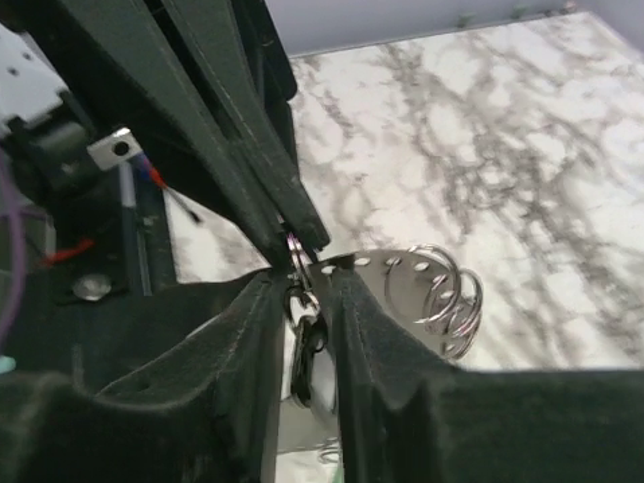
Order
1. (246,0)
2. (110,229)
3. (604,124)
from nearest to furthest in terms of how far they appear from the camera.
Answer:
1. (246,0)
2. (110,229)
3. (604,124)

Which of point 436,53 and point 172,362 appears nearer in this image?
point 172,362

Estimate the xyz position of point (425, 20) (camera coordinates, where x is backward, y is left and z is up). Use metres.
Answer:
(-0.828, -0.167, 0.356)

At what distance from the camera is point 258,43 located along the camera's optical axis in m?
0.176

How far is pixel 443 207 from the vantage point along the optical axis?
1.872ft

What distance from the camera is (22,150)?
424 mm

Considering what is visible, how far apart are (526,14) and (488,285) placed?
0.596 meters

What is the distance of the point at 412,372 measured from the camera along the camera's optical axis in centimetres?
7.9

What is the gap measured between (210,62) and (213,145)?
0.022 metres

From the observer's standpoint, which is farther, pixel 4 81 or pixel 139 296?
pixel 139 296

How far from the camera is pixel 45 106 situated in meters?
0.428

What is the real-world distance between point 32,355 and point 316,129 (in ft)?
1.271

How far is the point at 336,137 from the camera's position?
25.18 inches

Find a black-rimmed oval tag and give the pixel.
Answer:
(307, 338)

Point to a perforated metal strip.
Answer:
(437,291)

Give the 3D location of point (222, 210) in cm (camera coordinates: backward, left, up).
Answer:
(-15.8, 3.0, 0.9)

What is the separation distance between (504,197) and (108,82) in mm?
510

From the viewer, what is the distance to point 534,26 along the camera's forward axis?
80.2 centimetres

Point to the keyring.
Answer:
(296, 248)

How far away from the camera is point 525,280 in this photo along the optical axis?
0.515m
